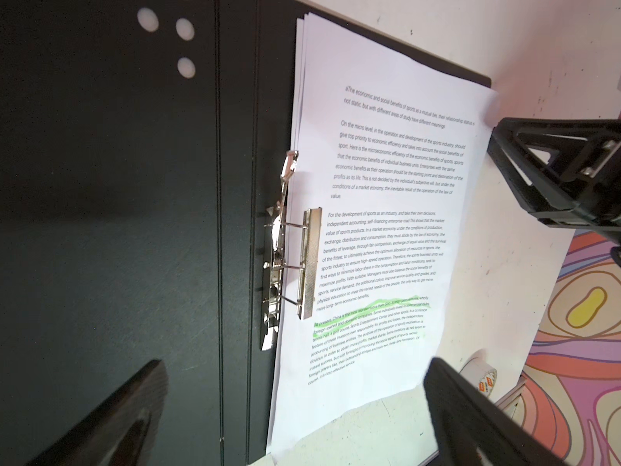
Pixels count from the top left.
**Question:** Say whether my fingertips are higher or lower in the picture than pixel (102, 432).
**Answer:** higher

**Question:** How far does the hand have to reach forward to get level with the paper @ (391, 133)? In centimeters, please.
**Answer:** 14.6 centimeters

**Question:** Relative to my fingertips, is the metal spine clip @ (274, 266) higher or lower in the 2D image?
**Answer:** higher

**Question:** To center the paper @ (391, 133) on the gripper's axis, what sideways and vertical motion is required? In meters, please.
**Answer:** right by 0.080 meters, up by 0.060 meters

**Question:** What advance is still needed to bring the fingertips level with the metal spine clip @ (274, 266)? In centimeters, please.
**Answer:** 8.7 centimeters

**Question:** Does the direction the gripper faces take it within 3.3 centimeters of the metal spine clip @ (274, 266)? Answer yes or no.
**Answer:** yes

